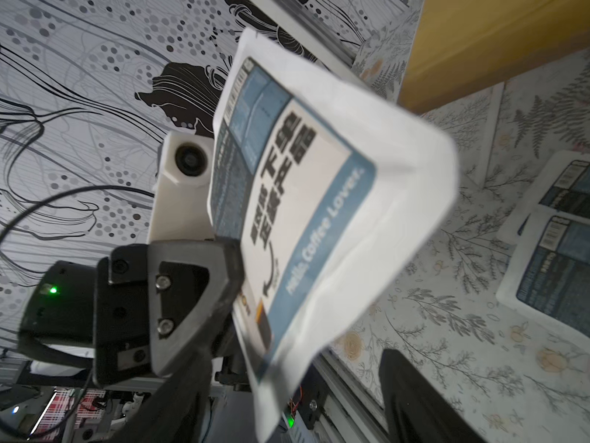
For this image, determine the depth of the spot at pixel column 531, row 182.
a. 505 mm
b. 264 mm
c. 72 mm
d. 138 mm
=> b
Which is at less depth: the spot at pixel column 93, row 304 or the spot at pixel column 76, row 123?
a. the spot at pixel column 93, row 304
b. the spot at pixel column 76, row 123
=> a
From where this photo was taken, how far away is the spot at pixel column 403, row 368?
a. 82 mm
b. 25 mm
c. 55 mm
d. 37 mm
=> a
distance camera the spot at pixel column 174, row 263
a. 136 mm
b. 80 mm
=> a
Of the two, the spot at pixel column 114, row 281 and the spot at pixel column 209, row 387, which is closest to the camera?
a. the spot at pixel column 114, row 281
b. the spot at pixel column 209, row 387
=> b
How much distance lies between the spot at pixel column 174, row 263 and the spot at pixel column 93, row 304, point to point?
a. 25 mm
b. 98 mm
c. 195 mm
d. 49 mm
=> b
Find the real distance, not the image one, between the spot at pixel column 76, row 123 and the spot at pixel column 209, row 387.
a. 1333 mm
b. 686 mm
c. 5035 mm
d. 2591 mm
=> b
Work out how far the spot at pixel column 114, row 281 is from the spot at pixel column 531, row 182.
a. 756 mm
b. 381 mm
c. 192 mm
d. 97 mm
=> b
